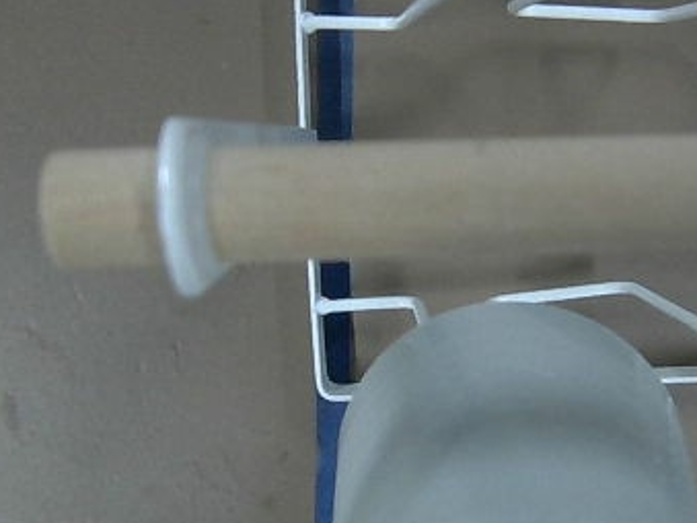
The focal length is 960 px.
The depth at point (66, 330) is 29.3 cm.
Of point (626, 81) and point (562, 478), the camera is closer to point (562, 478).
The camera sees point (451, 157) at a depth of 10.6 cm.
Of the two, point (91, 476) and point (260, 256), the one nearest the camera is point (260, 256).
The estimated distance from point (451, 157) to point (626, 81) is 18.4 cm.
A string stretched from point (66, 330) to point (122, 163) would measure 19.6 cm.
The Euclidean distance from point (260, 256) to point (91, 476) measures 21.1 cm.
The estimated depth of point (122, 163) from the camera is 10.8 cm.
